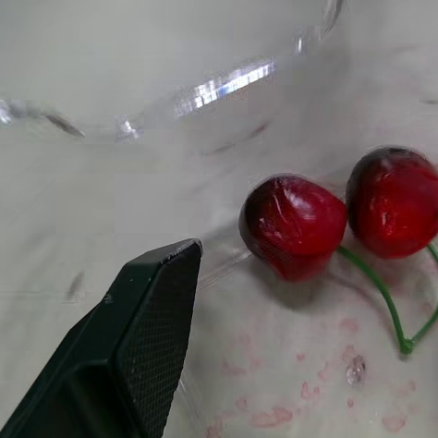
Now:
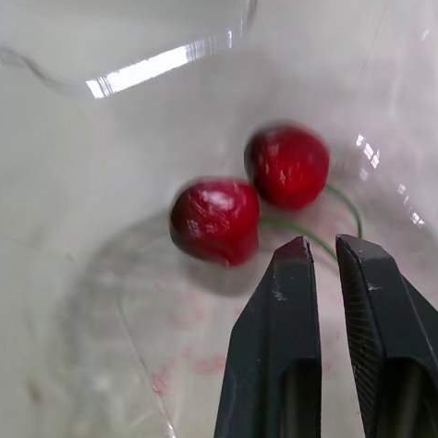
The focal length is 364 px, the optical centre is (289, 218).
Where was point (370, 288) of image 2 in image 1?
on the gripper
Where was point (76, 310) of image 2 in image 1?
hidden
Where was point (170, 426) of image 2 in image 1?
out of view
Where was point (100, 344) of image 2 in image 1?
hidden
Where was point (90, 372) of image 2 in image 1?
hidden
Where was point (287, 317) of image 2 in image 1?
on the gripper
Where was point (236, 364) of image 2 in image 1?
on the gripper
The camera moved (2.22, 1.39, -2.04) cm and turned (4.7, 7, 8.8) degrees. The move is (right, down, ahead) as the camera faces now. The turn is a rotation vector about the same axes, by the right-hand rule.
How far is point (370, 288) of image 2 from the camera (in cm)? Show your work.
In image 1: it moves with the camera, so can't triangulate
Estimated depth ≈ 6.9 cm
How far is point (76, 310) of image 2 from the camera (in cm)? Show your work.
In image 1: hidden, so can't triangulate
Estimated depth ≈ 13.2 cm
